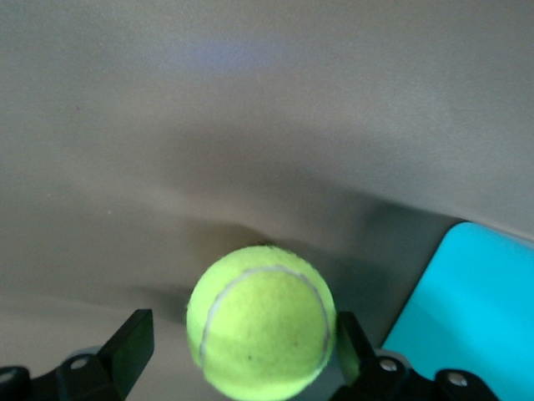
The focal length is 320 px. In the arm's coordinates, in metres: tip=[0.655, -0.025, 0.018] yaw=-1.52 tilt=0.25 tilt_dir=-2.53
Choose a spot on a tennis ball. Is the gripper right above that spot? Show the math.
Tennis ball: at (262, 311)
Going straight down, the gripper lands at: (247, 319)
Gap right in the image ≈ 0.004 m
Gap up in the image ≈ 0.028 m
Image right, in the arm's axes = (cos(yaw), sin(yaw)) = (cos(-1.52), sin(-1.52)) = (0.051, -0.999)
Image up, in the arm's axes = (-sin(yaw), cos(yaw)) = (0.999, 0.051)
Move = gap right × image right + gap up × image up = 0.004 × (0.051, -0.999) + 0.028 × (0.999, 0.051) = (0.028, -0.003) m
New position = tip + move = (0.655, -0.025) + (0.028, -0.003) = (0.683, -0.028) m
Distance to move = √(0.028² + (-0.003)²) = 0.028 m
Lined up (within 0.02 m)? 0.028 ≥ 0.02, so no
